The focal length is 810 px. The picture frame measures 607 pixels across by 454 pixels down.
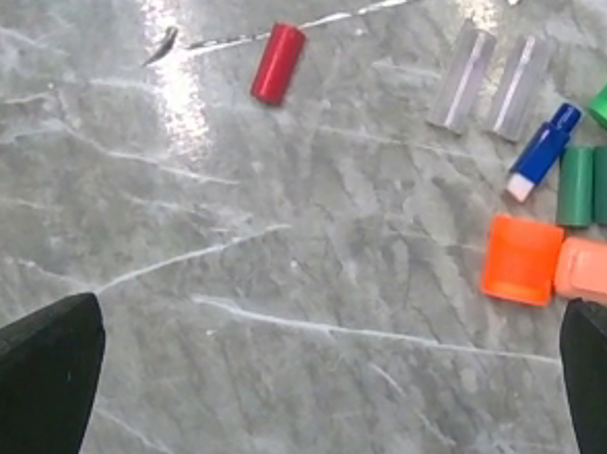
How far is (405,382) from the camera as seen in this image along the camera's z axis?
323mm

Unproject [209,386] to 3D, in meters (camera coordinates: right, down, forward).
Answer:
(-0.038, 0.065, 0.334)

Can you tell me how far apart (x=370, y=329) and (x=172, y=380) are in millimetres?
84

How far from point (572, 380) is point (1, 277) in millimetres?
267

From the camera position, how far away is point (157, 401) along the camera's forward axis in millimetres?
337

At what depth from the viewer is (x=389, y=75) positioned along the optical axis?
1.053ft

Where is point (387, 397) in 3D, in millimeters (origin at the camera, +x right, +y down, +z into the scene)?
(34, 68, 324)

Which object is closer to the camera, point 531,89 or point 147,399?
point 531,89

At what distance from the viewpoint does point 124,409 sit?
1.111ft

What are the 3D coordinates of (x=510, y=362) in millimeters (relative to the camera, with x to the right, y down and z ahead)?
(82, 53, 317)

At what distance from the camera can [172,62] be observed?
333 mm

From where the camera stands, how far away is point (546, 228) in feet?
0.991

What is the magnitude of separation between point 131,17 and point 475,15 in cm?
13.9

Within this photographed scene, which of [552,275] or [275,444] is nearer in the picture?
[552,275]

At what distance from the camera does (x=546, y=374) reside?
12.40 inches

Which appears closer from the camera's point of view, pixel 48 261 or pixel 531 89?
pixel 531 89

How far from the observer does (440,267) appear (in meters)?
0.320

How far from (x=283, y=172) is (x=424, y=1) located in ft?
0.288

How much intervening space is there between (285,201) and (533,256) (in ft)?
0.326

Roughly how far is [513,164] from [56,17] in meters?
0.195

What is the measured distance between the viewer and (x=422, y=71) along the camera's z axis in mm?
319
